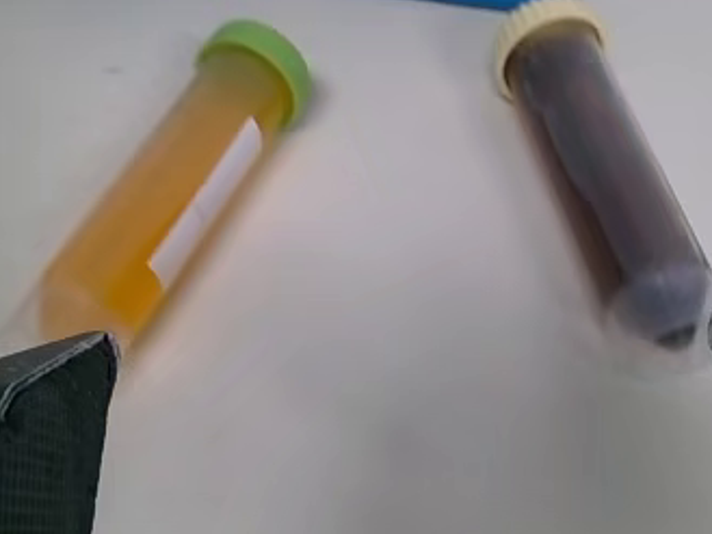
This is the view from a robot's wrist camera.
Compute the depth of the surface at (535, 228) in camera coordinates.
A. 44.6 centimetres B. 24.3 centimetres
B
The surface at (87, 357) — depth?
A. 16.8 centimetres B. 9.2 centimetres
B
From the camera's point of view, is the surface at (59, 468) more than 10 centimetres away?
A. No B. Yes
A
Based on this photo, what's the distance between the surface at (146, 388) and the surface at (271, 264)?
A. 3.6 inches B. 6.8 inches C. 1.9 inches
C
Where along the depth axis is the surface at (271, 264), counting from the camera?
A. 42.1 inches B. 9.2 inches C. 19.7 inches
B
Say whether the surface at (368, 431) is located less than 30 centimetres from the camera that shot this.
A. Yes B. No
A
